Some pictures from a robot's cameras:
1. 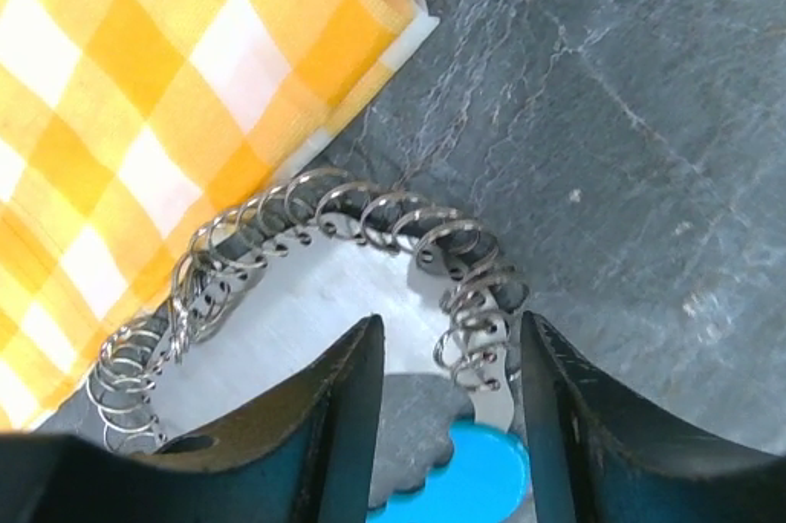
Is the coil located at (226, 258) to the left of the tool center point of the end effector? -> Yes.
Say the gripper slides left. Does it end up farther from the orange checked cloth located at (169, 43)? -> No.
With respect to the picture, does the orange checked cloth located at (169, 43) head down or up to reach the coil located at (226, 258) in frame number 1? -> Down.
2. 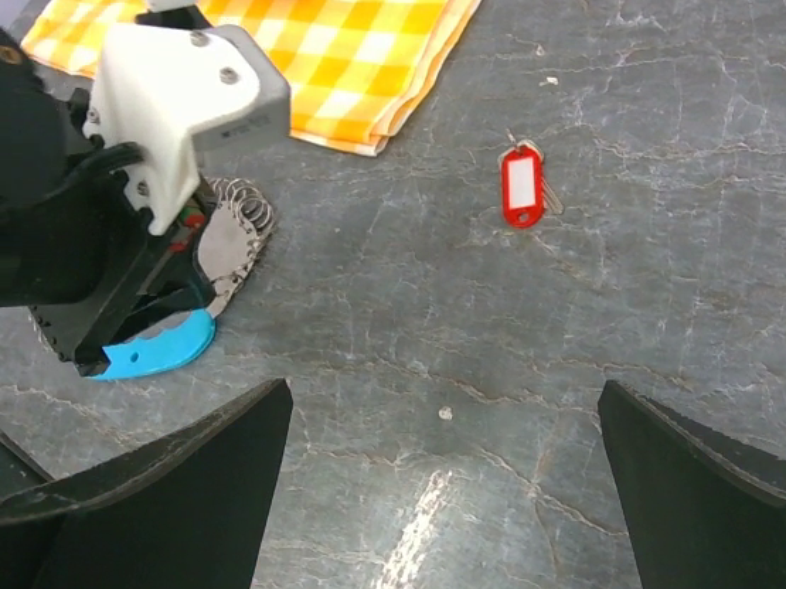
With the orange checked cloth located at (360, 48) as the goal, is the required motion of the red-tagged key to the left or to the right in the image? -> Left.
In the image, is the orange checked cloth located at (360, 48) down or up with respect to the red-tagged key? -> Up.
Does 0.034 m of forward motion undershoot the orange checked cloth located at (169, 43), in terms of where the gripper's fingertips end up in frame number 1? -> Yes.
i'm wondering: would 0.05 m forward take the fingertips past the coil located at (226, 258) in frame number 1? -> Yes.
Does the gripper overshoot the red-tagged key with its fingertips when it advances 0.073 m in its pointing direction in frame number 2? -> No.
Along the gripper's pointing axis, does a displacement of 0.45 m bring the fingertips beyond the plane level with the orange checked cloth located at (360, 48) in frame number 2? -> Yes.
